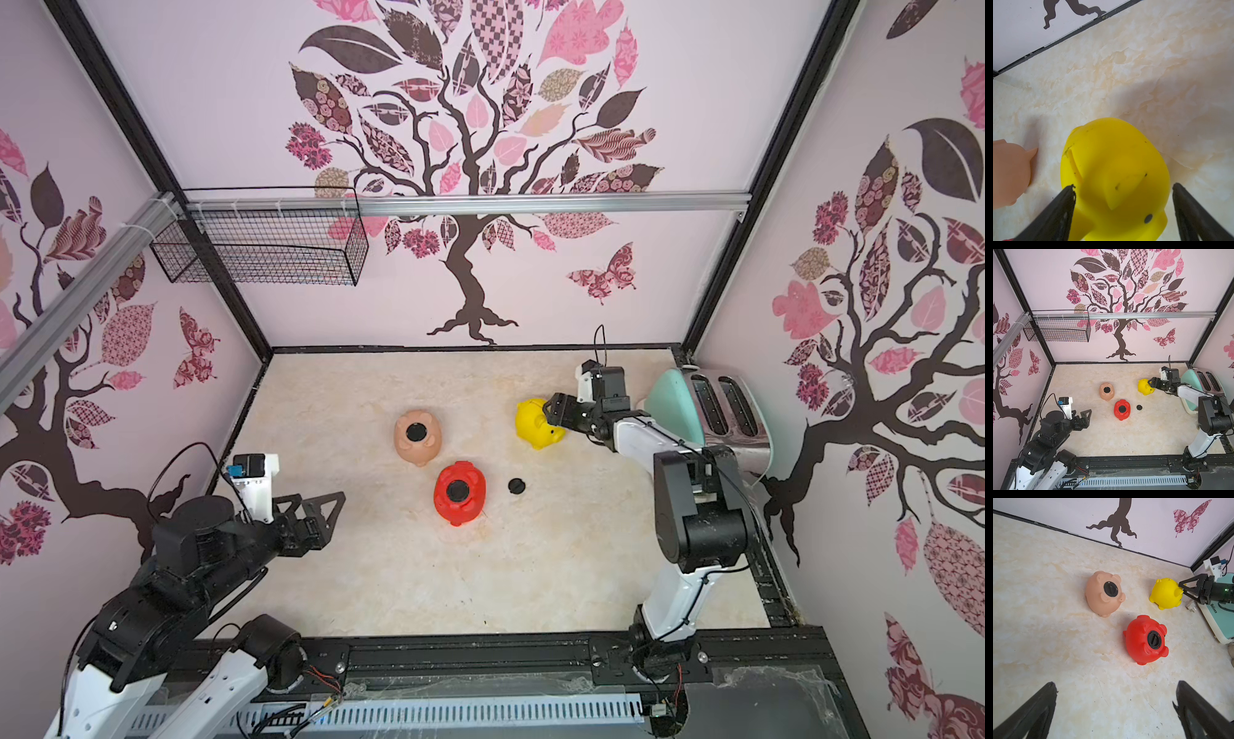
Operator: Give me the depth of the yellow pig located at <1112, 150>.
(A) 10 centimetres
(B) 5 centimetres
(C) 20 centimetres
(D) 42 centimetres
Robot: A
Operator: Along the optical axis, what's the offset from the surface at <1062, 121> to the surface at <1028, 57>?
(A) 21 centimetres
(B) 45 centimetres
Robot: A
Operator: Can you tell how far the surface at <1105, 37> is from the camera?
(A) 57 centimetres
(B) 28 centimetres
Robot: B
Operator: Could you check if the surface at <1155, 9> is closer to the camera than 16 centimetres?
(A) No
(B) Yes
Robot: A
Operator: I'd like the distance from the camera to the surface at <1083, 27>.
(A) 37 centimetres
(B) 64 centimetres
Robot: A
Operator: Which has the larger distance to the camera, the surface at <1175, 69> or the surface at <1113, 93>?
(A) the surface at <1113, 93>
(B) the surface at <1175, 69>
Robot: A
